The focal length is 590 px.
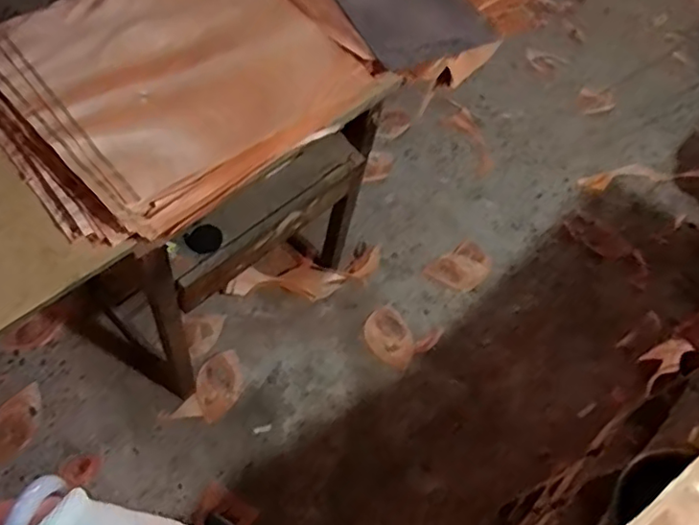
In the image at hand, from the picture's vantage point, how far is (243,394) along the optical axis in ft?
4.770

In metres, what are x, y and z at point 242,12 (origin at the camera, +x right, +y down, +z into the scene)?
(-0.186, -0.428, 1.008)

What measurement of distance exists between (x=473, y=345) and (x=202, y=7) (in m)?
1.101

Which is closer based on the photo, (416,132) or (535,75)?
(416,132)

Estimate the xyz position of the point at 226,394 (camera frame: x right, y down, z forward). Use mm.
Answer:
(-310, 334, 1450)

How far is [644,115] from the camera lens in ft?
7.293

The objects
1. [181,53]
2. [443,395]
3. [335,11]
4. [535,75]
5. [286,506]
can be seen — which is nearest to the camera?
[181,53]

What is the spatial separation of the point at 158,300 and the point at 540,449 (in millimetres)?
1028

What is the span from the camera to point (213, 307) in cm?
155.2

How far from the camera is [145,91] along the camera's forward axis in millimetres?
891

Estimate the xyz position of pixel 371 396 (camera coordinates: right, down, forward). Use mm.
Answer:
(53, 340, 1497)

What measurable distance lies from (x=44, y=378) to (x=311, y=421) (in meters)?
0.688

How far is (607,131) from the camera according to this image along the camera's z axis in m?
2.139

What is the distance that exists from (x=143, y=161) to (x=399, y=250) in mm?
1063

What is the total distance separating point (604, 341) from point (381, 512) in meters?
0.775

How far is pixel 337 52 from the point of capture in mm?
998

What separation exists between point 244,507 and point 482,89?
159.6cm

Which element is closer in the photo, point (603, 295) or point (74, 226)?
point (74, 226)

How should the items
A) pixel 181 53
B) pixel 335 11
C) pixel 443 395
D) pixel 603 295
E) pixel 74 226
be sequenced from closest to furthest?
pixel 74 226 < pixel 181 53 < pixel 335 11 < pixel 443 395 < pixel 603 295

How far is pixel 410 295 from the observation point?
1.698 m

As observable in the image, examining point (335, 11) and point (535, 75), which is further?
point (535, 75)

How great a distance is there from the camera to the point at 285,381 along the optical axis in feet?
4.903

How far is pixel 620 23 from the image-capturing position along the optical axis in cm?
252.3
